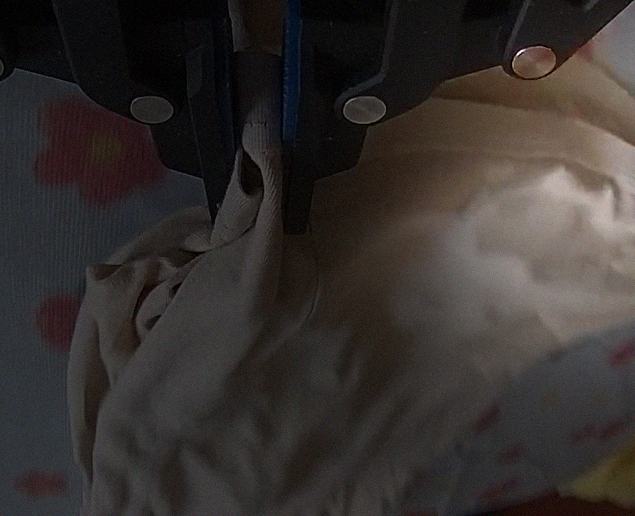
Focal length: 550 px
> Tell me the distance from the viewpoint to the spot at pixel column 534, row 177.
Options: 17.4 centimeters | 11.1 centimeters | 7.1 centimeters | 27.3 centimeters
17.4 centimeters
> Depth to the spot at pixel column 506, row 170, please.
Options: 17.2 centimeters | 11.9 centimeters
17.2 centimeters
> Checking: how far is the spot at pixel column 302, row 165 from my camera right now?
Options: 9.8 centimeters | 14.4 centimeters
9.8 centimeters
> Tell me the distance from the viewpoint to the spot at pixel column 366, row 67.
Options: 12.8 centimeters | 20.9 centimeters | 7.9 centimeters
7.9 centimeters
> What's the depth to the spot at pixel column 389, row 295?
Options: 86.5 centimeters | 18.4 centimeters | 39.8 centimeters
18.4 centimeters
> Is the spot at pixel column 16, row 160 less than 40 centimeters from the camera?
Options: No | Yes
Yes
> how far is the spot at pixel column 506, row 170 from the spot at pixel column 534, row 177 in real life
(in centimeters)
1.1 centimeters
